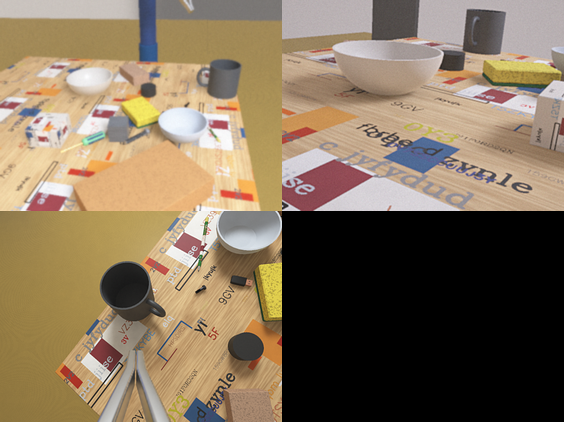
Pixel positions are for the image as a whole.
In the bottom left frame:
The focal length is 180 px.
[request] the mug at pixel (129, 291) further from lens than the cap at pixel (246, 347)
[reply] yes
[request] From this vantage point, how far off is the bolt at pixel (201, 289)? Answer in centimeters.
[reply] 37.8 cm
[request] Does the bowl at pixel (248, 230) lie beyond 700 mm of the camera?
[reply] no
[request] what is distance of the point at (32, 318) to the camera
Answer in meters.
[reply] 1.282 m
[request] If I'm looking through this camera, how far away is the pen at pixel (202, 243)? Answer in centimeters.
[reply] 40.2 cm
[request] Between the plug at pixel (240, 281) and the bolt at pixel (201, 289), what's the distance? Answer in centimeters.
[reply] 7.8 cm
